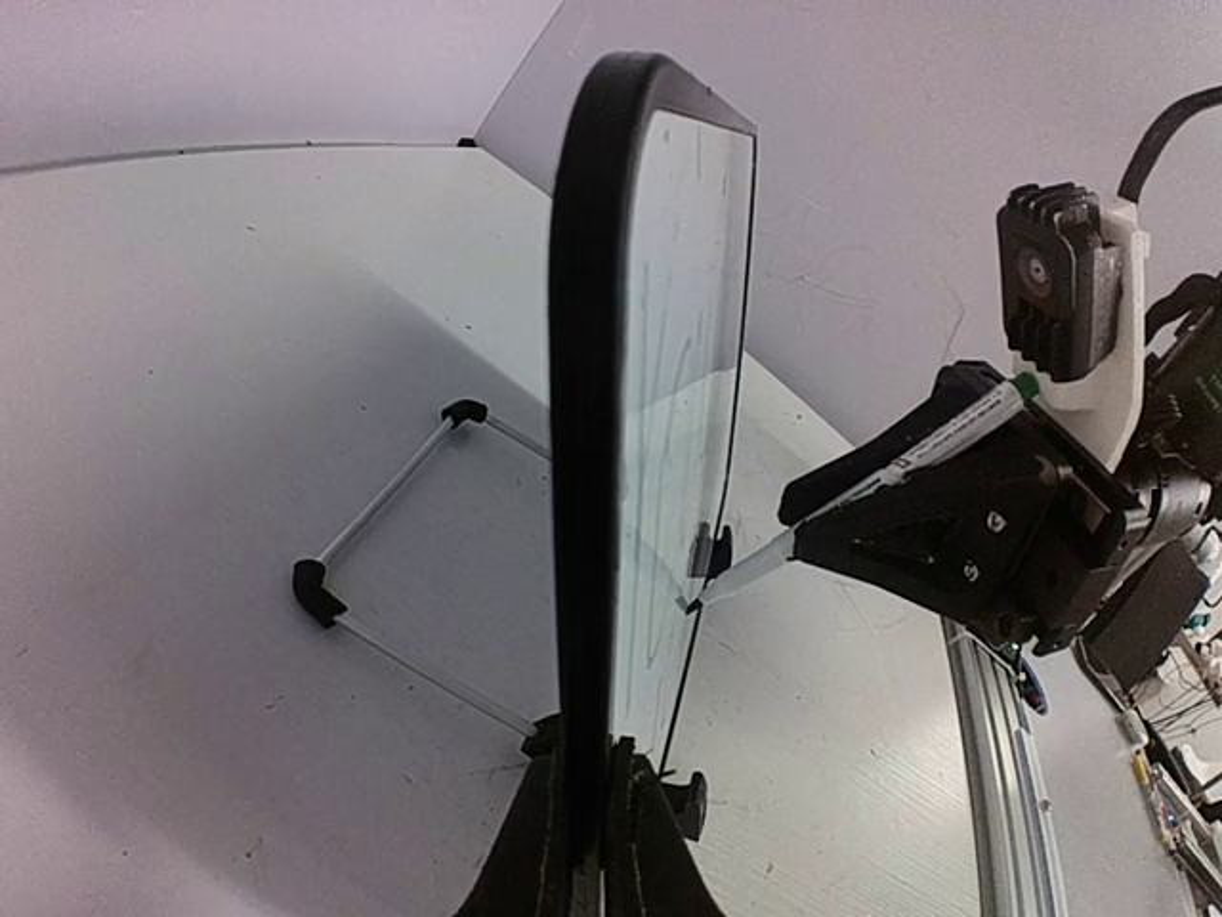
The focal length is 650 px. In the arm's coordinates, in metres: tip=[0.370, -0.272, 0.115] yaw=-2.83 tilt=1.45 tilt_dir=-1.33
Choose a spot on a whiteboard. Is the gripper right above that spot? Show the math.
Whiteboard: pixel (583, 383)
Going straight down, the gripper lands at: (386, 909)
Offset right in the picture ~ -0.037 m (measured in the arm's xy plane; from this camera angle, the point appears right of the landing spot)
Offset up in the picture ~ -0.001 m
Picture right, in the arm's axes = (cos(yaw), sin(yaw)) = (cos(-2.83), sin(-2.83)) = (-0.952, -0.307)
Picture up, in the arm's axes = (-sin(yaw), cos(yaw)) = (0.307, -0.952)
Move = offset right * picture right + offset up * picture up = -0.037 * (-0.952, -0.307) + (-0.001) * (0.307, -0.952) = (0.035, 0.012) m
Goal = tip + move = (0.370, -0.272) + (0.035, 0.012) = (0.405, -0.260) m
Length of the move = sqrt(0.035**2 + 0.012**2) = 0.037 m
Lined up (within 0.02 m)? 0.037 >= 0.02, so no
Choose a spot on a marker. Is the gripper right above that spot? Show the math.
Marker: pixel (755, 562)
Going straight down, the gripper lands at: (386, 909)
Offset right in the picture ~ 0.067 m
Offset up in the picture ~ 0.096 m
Picture right, in the arm's axes = (cos(yaw), sin(yaw)) = (cos(-2.83), sin(-2.83)) = (-0.952, -0.307)
Picture up, in the arm's axes = (-sin(yaw), cos(yaw)) = (0.307, -0.952)
Move = offset right * picture right + offset up * picture up = 0.067 * (-0.952, -0.307) + 0.096 * (0.307, -0.952) = (-0.034, -0.112) m
Goal = tip + move = (0.370, -0.272) + (-0.034, -0.112) = (0.336, -0.384) m
Length of the move = sqrt((-0.034)**2 + (-0.112)**2) = 0.117 m
Lined up (within 0.02 m)? 0.117 >= 0.02, so no
